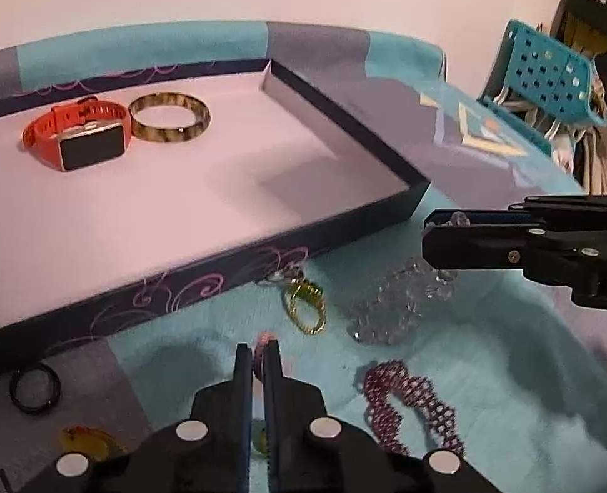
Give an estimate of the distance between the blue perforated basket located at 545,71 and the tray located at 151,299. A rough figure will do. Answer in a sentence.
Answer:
The tray located at 151,299 lies at a distance from the blue perforated basket located at 545,71 of about 36 in.
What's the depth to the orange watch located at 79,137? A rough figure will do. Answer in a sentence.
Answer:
The distance between the camera and the orange watch located at 79,137 comes out to 7 in.
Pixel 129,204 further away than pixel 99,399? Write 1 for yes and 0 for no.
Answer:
1
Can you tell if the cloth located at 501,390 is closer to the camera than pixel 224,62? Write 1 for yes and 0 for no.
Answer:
1
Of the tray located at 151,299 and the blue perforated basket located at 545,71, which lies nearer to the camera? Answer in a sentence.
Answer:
Between the blue perforated basket located at 545,71 and the tray located at 151,299, the nearer to the camera turns out to be the tray.
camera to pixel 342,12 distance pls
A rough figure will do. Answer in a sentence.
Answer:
The estimated depth of pixel 342,12 from the camera is 17 in.
